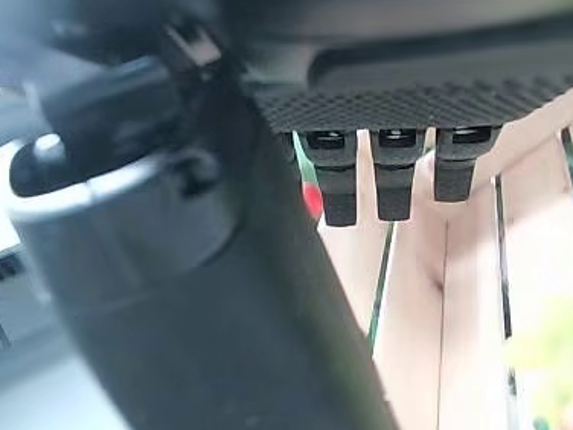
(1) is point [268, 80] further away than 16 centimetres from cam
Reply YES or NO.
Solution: NO.
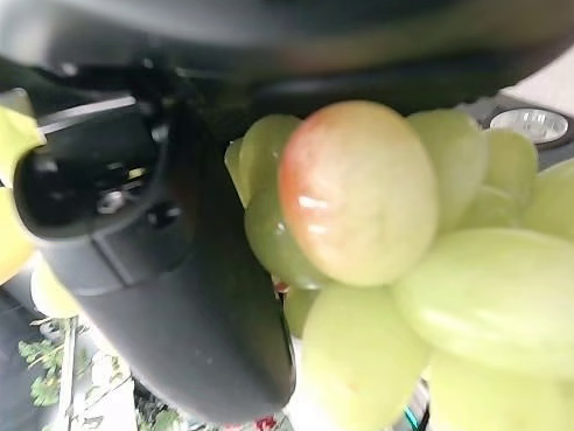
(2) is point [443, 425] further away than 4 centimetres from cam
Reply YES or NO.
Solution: YES.
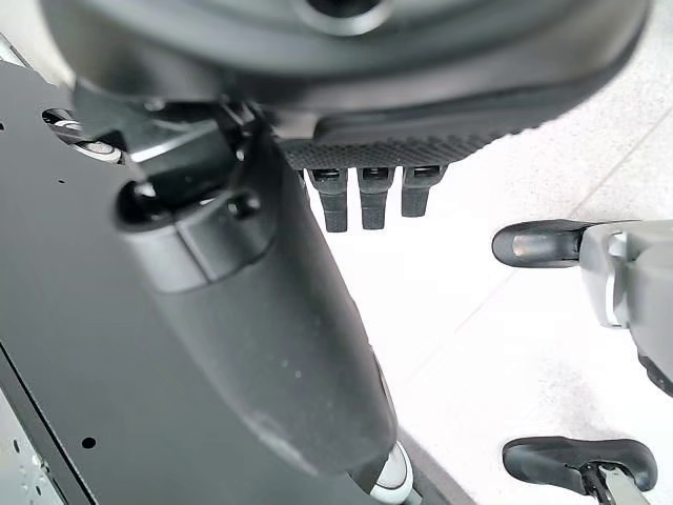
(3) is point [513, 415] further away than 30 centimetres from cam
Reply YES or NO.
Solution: YES.
